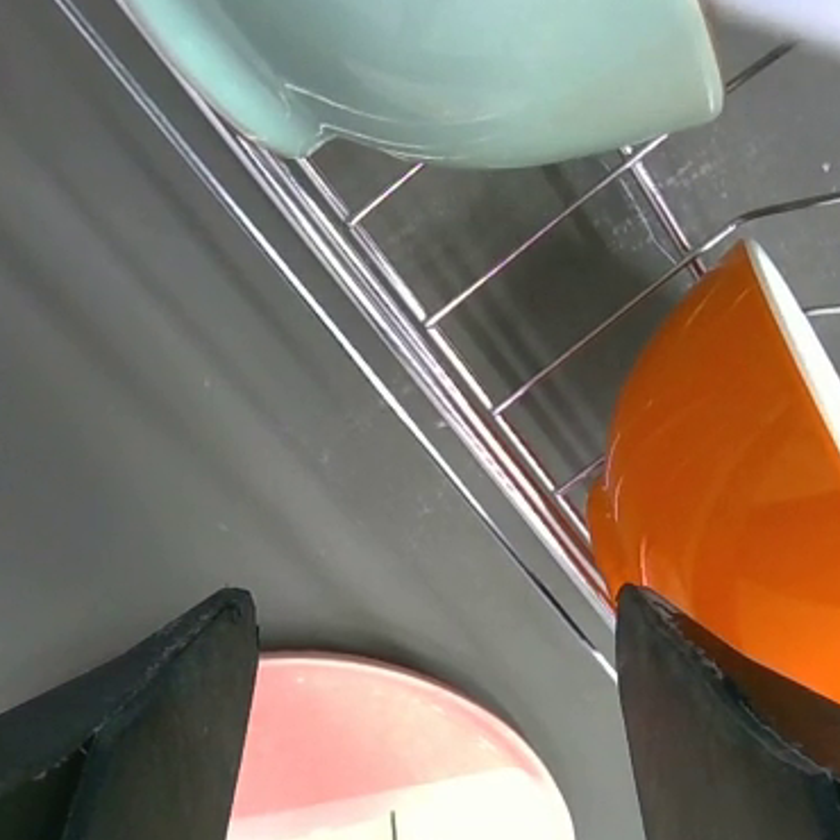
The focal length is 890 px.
Q1. would the rack at column 498, row 405 travel farther from the camera or closer to it on its way to the mint green bowl at column 457, row 57?
A. closer
B. farther
A1. A

Q2. Regarding the picture, is the rack at column 498, row 405 down or up from the mint green bowl at column 457, row 57?
A. up
B. down
A2. B

Q3. Is the rack at column 498, row 405 over to the left of my hand?
A. Yes
B. No
A3. B

